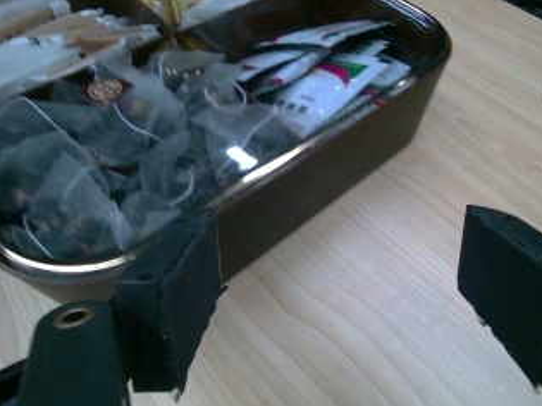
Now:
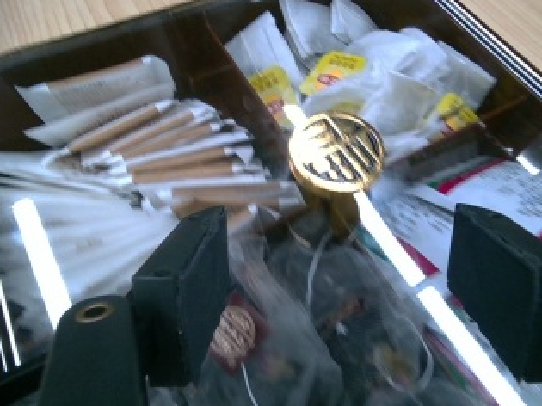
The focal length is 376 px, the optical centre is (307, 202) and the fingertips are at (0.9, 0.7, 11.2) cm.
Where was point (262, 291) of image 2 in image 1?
[128, 74]
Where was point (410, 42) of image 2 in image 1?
out of view
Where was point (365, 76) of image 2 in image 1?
out of view
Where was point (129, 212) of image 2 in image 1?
[28, 48]
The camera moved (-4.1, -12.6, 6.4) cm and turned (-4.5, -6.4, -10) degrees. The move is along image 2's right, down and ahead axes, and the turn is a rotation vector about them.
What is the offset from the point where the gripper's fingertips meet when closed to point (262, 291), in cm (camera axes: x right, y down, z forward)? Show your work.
Match in image 1: (128, 74)
Lens distortion: small
With the camera's turn undone = (128, 74) rotated by (4.5, 6.4, 10) degrees = (199, 21)
Parallax in y = 21 - 291 = -270 px
Pixels from centre = 21 - 202 = -181 px
Depth = (focal length * move down - pixels from centre * move ahead) / parallax = (376 * (-12.6) - (-181) * 6.4) / (-270) = (-4737.6 - (-1158.4)) / (-270) = -3579.2 / (-270) = 13.3 cm
Right of the camera = (x - centre x) * depth / focal length = (262 - 307) * 13.3 / 376 = -1.6 cm
Down from the camera = (y - centre y) * depth / focal length = (291 - 202) * 13.3 / 376 = 3.1 cm
From the fingertips = (right, down, depth) - fingertips = (-1.6, 3.1, 13.3) - (0.9, 0.7, 11.2) = (-2.5, 2.4, 2.1) cm
If I closed now, would that point be between the fingertips? no
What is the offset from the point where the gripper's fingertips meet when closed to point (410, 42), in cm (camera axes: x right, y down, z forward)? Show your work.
Match in image 1: out of view, so can't triangulate
Depth by eye: about 19.8 cm
Right of the camera = (x - centre x) * depth / focal length = (410 - 307) * 19.8 / 376 = 5.4 cm
Down from the camera = (y - centre y) * depth / focal length = (42 - 202) * 19.8 / 376 = -8.4 cm
From the fingertips = (right, down, depth) - fingertips = (5.4, -8.4, 19.8) - (0.9, 0.7, 11.2) = (4.5, -9.1, 8.6) cm
If I closed now, would that point be between the fingertips? no
